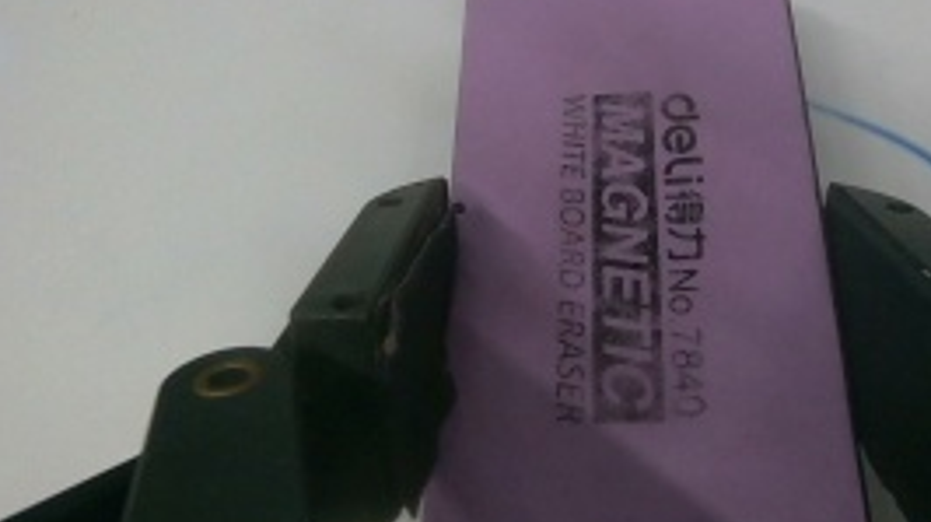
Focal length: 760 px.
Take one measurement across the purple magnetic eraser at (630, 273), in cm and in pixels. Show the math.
Physical size ≈ 4.2 cm
Edge pixels: (460, 273), (827, 273)
Size in the image = 827 − 460 = 367 px
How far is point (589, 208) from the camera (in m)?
0.090
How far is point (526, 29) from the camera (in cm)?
10.2
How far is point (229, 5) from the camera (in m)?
0.172
